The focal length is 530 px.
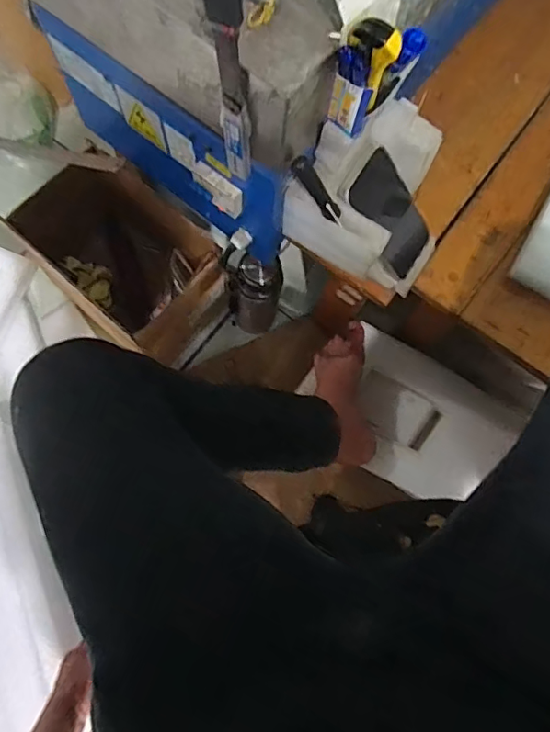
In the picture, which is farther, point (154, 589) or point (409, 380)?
point (409, 380)

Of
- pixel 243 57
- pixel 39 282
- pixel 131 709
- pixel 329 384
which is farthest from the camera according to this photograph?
pixel 39 282

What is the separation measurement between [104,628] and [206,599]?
0.10 metres

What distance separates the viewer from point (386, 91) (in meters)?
0.49

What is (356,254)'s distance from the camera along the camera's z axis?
57.1 centimetres

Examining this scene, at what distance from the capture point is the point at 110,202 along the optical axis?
973 millimetres

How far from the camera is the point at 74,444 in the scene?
0.55m

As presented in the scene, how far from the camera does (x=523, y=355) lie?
68.1cm

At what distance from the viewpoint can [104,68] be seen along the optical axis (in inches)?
22.58

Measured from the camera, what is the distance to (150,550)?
21.43 inches

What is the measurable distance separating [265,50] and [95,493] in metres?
0.44

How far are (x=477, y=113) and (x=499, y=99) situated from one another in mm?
45

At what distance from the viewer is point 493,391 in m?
0.88

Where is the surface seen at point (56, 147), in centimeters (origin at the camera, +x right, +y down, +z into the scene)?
(-48.5, -48.8, 113.8)

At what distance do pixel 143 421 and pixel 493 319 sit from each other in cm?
45.9

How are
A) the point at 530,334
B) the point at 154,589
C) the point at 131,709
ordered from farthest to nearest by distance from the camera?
1. the point at 530,334
2. the point at 154,589
3. the point at 131,709

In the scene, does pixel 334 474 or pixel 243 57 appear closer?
pixel 243 57

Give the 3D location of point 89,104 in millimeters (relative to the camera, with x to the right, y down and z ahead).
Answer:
(-245, -348, 675)

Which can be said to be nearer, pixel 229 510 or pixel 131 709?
pixel 131 709

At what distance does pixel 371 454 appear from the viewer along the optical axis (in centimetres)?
84.3

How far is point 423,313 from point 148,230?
0.55m

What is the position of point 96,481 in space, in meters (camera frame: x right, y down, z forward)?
(-0.185, 0.118, 0.552)

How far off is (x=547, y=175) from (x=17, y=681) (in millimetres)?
1061
